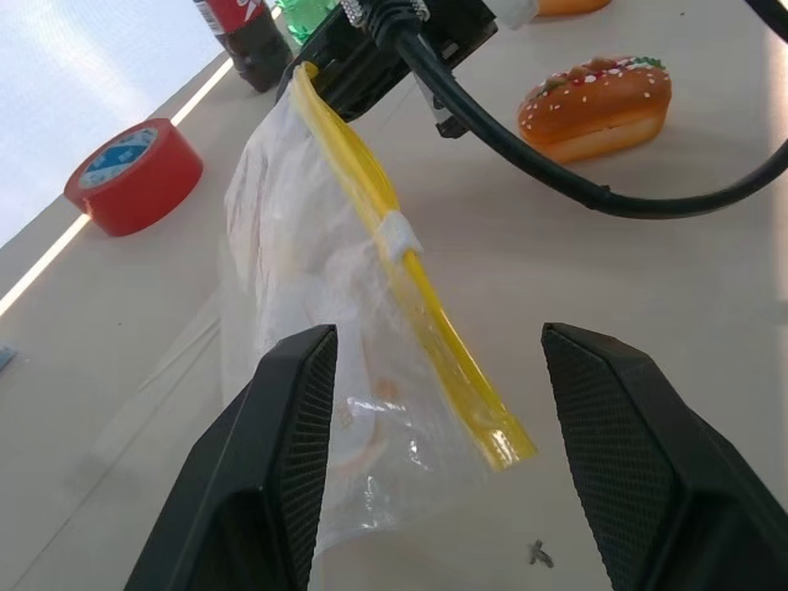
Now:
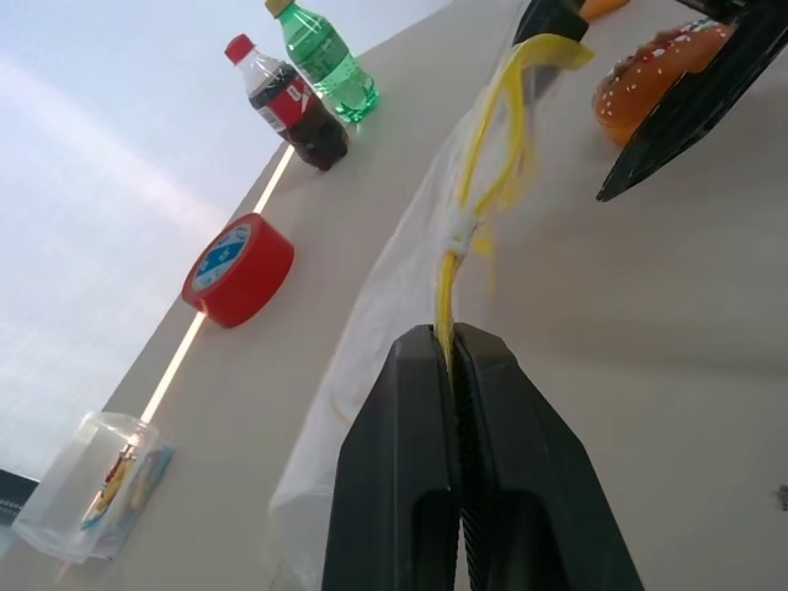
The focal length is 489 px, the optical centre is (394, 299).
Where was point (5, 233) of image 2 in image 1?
out of view
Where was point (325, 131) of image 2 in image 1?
[269, 48]
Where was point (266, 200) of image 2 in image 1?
[193, 104]
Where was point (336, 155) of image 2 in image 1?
[276, 79]
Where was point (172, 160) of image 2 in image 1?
[98, 27]
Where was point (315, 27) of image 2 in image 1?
out of view
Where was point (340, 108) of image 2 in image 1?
[293, 28]
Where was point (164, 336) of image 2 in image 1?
[45, 224]
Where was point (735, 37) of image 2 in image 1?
moved
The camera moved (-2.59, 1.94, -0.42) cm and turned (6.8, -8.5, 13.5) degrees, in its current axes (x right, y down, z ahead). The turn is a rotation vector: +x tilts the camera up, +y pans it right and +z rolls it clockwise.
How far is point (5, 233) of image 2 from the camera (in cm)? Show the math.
In image 1: out of view, so can't triangulate
Depth by eye ≈ 65.7 cm
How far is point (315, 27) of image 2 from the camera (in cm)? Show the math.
In image 1: out of view, so can't triangulate
Depth by eye ≈ 52.3 cm
